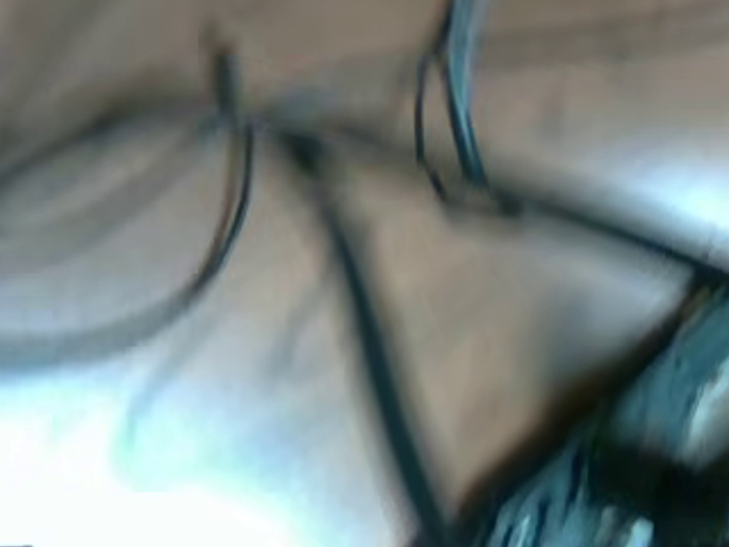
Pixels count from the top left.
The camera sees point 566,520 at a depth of 48.7cm.
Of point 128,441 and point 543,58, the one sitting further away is point 543,58.
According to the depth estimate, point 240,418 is 38.0cm from the camera.
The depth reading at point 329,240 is 40.0cm.
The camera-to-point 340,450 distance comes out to 41.6cm.
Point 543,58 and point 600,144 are 7.7cm apart.
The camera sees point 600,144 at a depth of 51.0cm.
